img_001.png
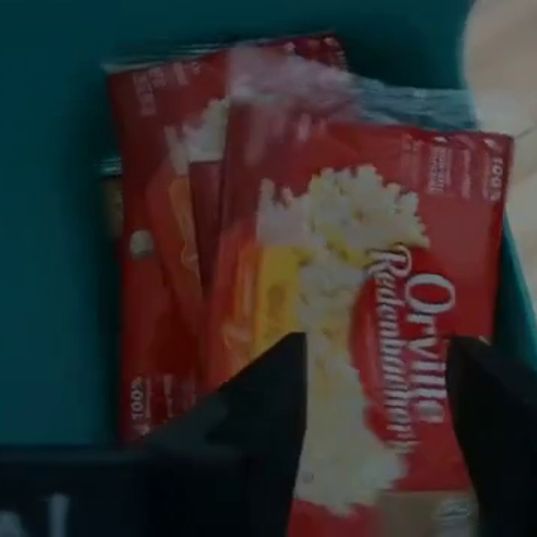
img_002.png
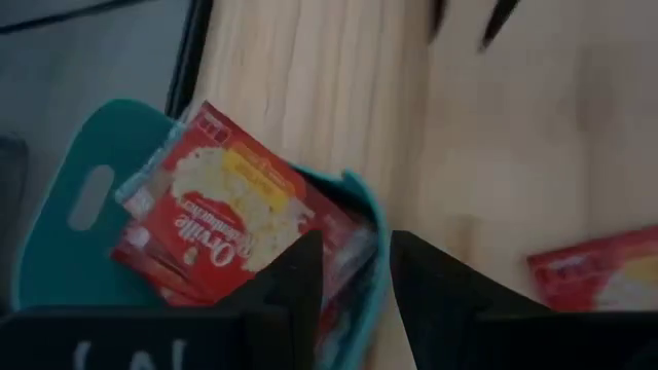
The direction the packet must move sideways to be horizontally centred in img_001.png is left.
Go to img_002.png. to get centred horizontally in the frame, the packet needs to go right.
